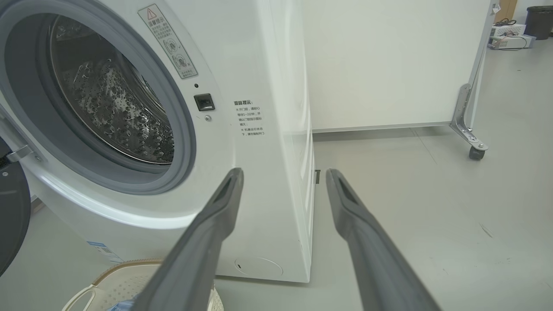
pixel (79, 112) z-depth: 423 millimeters
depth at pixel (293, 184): 315 millimeters
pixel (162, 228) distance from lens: 418 millimeters
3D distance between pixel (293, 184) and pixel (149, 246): 390 millimeters
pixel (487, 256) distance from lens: 470 millimeters
